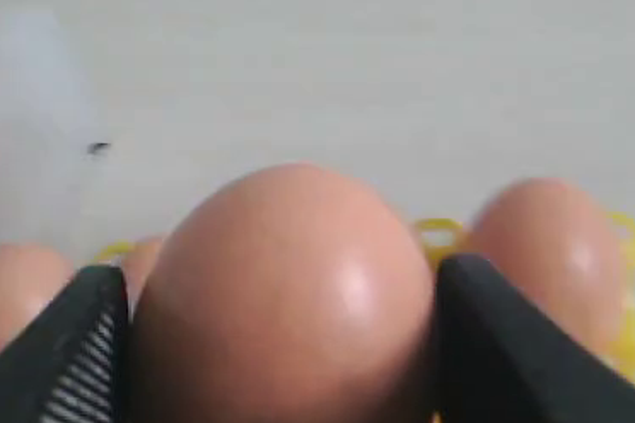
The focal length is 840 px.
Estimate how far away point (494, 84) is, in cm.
33.8
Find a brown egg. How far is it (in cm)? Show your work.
Location: (280, 328)
Endpoints: (132, 348), (431, 348)
Apparent span = 431 - 132 = 299 px
Physical span ≈ 3.7 cm
Distance = focal length · physical span / apparent span = 840 · 3.7 / 299 = 10.4 cm
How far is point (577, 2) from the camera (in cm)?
36.2
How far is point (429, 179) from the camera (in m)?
0.312
